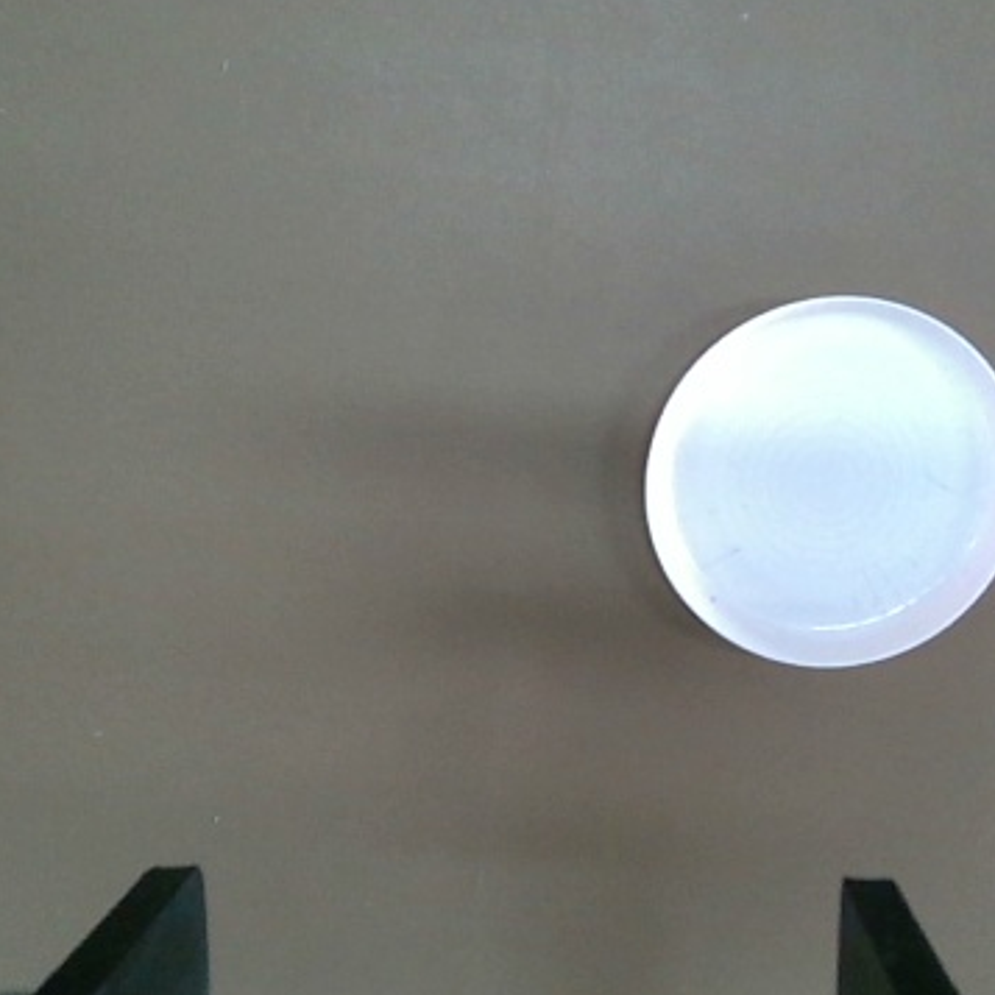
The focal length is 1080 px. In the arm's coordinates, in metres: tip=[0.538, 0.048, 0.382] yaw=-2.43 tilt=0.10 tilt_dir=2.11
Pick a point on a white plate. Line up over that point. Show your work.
White plate: at (834, 464)
Spot straight below the gripper: (586, 466)
Error right in the picture: about 0.123 m
Error up in the picture: about 0.000 m
Picture right, in the arm's axes = (cos(yaw), sin(yaw)) = (cos(-2.43), sin(-2.43)) = (-0.757, -0.653)
Picture up, in the arm's axes = (-sin(yaw), cos(yaw)) = (0.653, -0.757)
Move = error right * picture right + error up * picture up = 0.123 * (-0.757, -0.653) + 0.000 * (0.653, -0.757) = (-0.093, -0.080) m
Goal = tip + move = (0.538, 0.048) + (-0.093, -0.080) = (0.445, -0.032) m
Distance to move = sqrt((-0.093)^2 + (-0.080)^2) = 0.123 m
Lined up before the move (within 0.02 m)? 0.123 >= 0.02, so no
